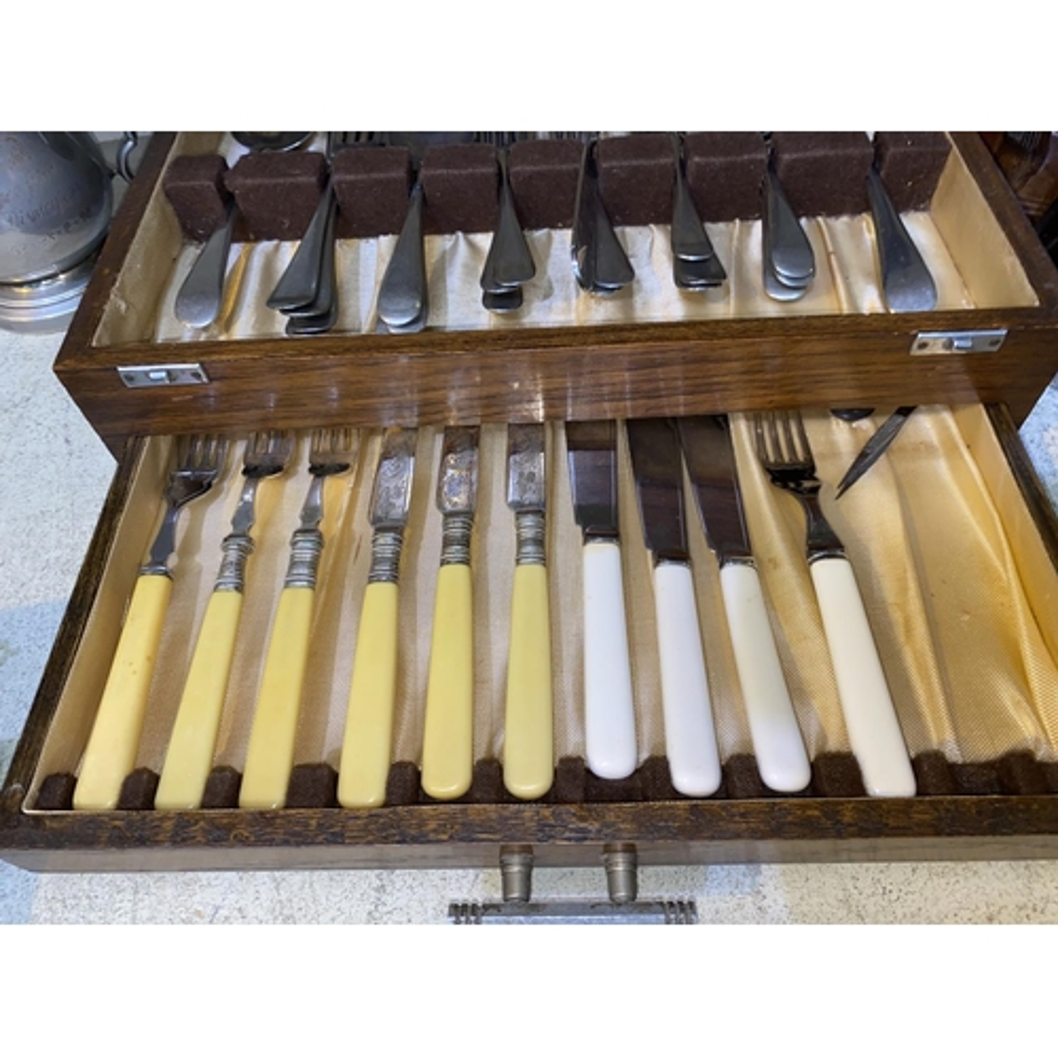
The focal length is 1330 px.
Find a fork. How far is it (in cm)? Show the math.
Pixel: (838, 614)
Endpoints: (775, 415), (898, 796)
Size in the image = √((898 - 775)² + (796 - 415)²) = 400 px
True size ≈ 16.6 cm
Depth = focal length · true size / size in the image = 1330 · 16.6 / 400 = 55.2 cm
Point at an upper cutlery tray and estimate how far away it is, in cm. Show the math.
Pixel: (551, 242)
Endpoints: (138, 248), (995, 229)
Size in the image = √((995 - 138)² + (248 - 229)²) = 857 px
True size ≈ 44.4 cm
Depth = focal length · true size / size in the image = 1330 · 44.4 / 857 = 68.9 cm
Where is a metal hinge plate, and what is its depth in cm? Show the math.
Pixel: (957, 341)
Endpoints: (913, 343), (1004, 339)
Size in the image = √((1004 - 913)² + (343 - 339)²) = 91 px
True size ≈ 4.0 cm
Depth = focal length · true size / size in the image = 1330 · 4.0 / 91 = 58.5 cm
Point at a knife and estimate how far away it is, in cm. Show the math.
Pixel: (745, 606)
Endpoints: (699, 420), (792, 792)
Size in the image = √((792 - 699)² + (792 - 420)²) = 383 px
True size ≈ 16.3 cm
Depth = focal length · true size / size in the image = 1330 · 16.3 / 383 = 56.6 cm
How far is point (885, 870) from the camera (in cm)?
55.6
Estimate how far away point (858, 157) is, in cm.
67.9
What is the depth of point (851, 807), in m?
0.503
